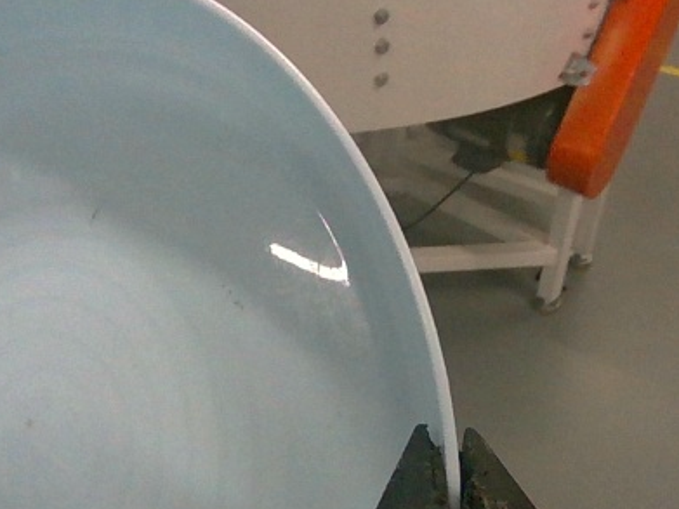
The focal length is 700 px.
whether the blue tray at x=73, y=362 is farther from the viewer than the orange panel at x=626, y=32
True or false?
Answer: false
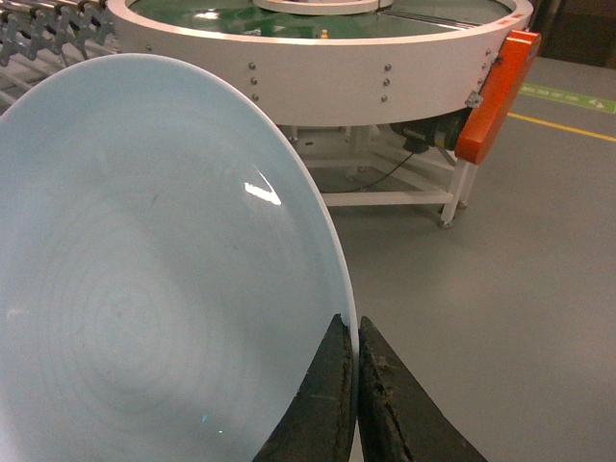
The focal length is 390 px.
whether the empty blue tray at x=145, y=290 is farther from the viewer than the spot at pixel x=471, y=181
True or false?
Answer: false
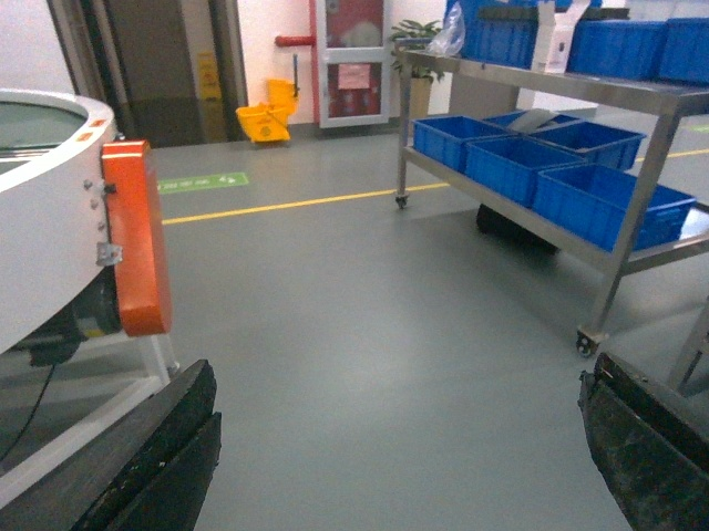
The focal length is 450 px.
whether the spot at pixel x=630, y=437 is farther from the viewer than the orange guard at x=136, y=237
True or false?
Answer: false
